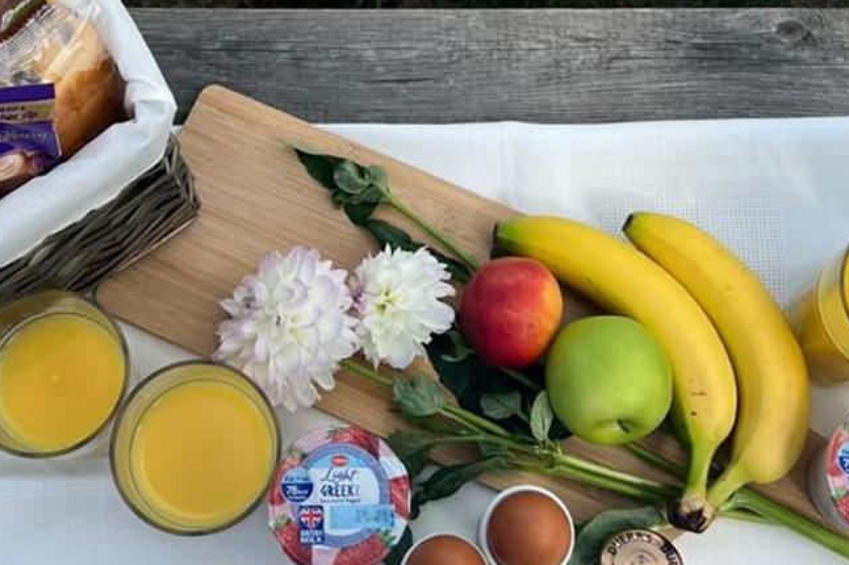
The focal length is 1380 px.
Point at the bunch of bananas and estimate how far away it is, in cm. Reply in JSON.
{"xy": [694, 340], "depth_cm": 71.5}
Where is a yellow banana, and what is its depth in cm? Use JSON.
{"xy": [743, 343], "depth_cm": 72.7}
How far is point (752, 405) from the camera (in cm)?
71.4
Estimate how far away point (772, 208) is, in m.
0.788
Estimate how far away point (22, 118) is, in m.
0.609
